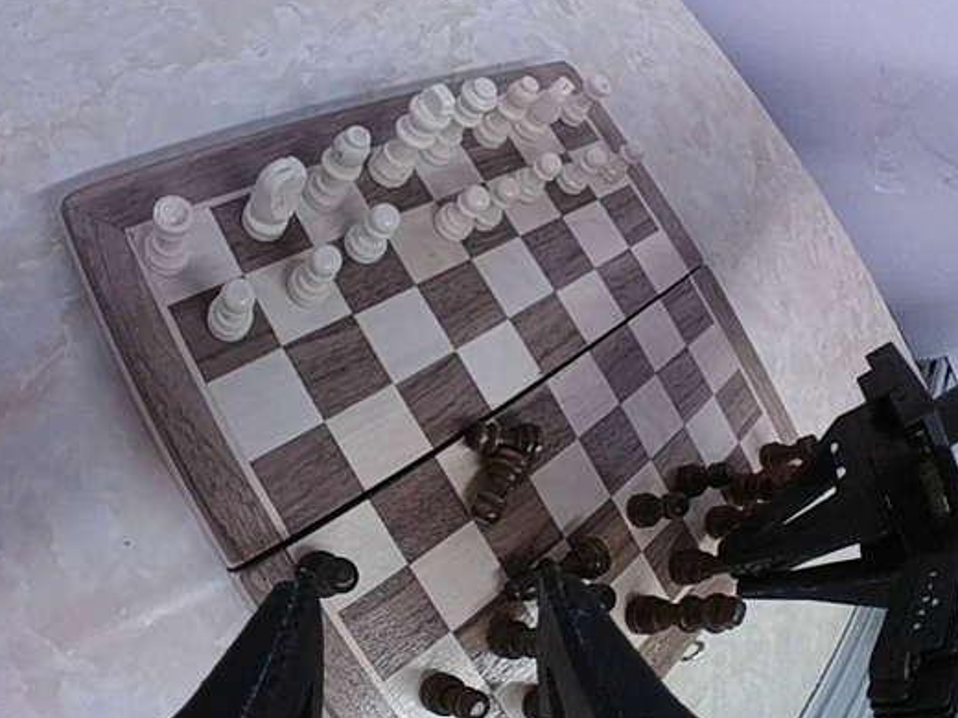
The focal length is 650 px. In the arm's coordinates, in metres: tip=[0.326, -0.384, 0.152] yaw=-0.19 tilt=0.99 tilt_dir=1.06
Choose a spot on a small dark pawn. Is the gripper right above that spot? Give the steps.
Small dark pawn: pixel (334, 573)
Where the gripper would land: (258, 591)
Offset right in the picture ≈ 0.012 m
Offset up in the picture ≈ 0.007 m
Picture right, in the arm's axes = (cos(yaw), sin(yaw)) = (cos(-0.19), sin(-0.19)) = (0.982, -0.189)
Picture up, in the arm's axes = (-sin(yaw), cos(yaw)) = (0.189, 0.982)
Move = offset right × picture right + offset up × picture up = 0.012 × (0.982, -0.189) + 0.007 × (0.189, 0.982) = (0.013, 0.005) m
Goal = tip + move = (0.326, -0.384) + (0.013, 0.005) = (0.339, -0.379) m
Length of the move = √(0.013² + 0.005²) = 0.014 m
Lined up (within 0.02 m)? 0.014 < 0.02, so yes
